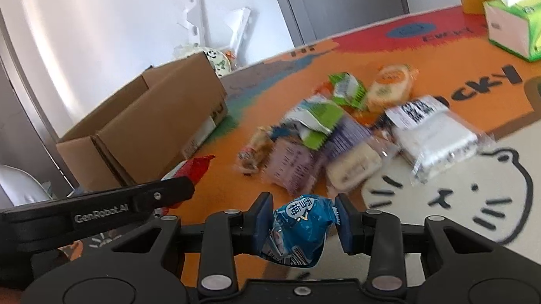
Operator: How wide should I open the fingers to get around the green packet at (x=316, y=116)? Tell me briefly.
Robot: roughly 1.3 in
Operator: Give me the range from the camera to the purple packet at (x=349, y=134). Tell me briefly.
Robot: 8.4 in or so.
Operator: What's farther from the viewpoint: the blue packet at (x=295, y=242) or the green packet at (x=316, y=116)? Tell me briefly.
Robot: That would be the green packet.
